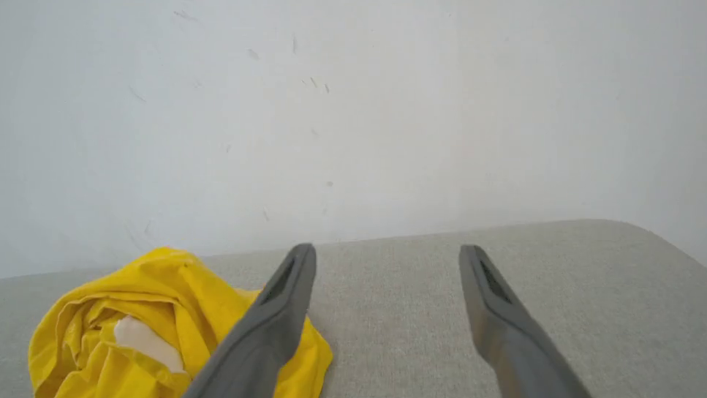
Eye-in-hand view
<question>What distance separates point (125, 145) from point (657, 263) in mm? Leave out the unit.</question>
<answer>762</answer>
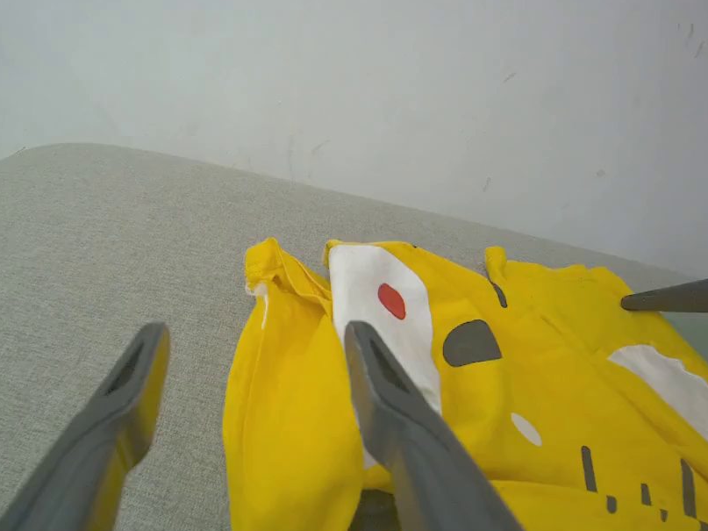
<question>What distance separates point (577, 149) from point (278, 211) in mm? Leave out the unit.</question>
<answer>403</answer>
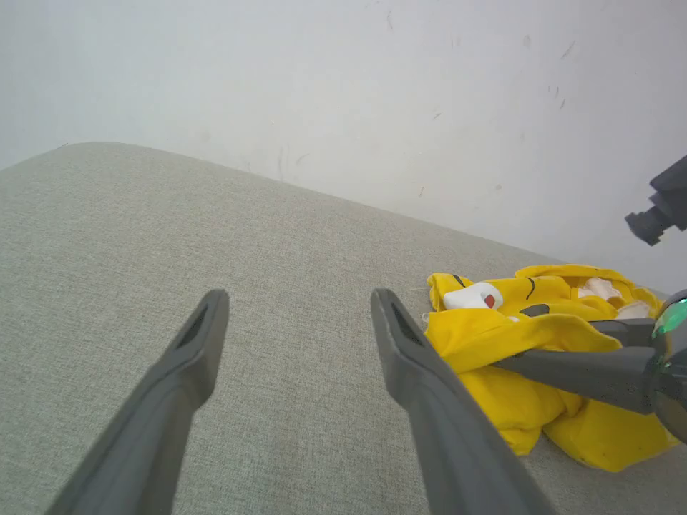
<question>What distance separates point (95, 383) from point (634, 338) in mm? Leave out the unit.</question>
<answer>303</answer>
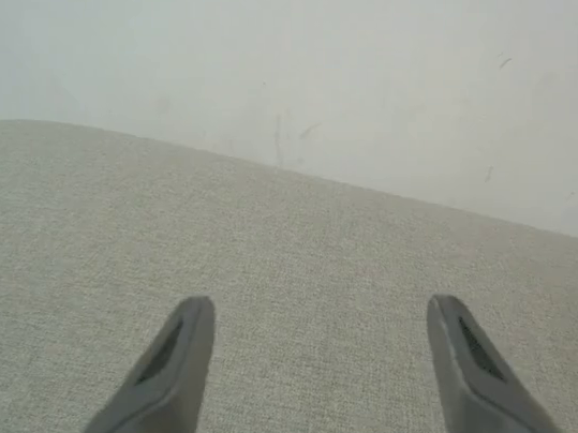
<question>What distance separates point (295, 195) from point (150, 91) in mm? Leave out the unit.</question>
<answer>310</answer>
